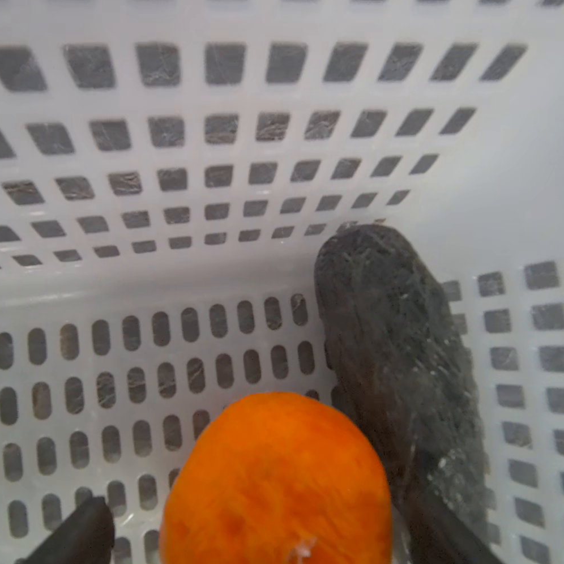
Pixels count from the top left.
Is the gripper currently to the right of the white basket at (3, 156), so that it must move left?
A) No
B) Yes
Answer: B
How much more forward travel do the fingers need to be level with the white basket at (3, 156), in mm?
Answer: 12 millimetres.
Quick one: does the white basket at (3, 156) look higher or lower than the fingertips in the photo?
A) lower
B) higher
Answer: B
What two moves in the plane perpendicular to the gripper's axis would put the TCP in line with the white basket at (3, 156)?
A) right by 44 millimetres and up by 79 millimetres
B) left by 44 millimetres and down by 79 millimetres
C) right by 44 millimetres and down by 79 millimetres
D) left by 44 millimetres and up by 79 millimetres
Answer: D
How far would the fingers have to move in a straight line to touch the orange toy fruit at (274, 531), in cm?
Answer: 1.3 centimetres.
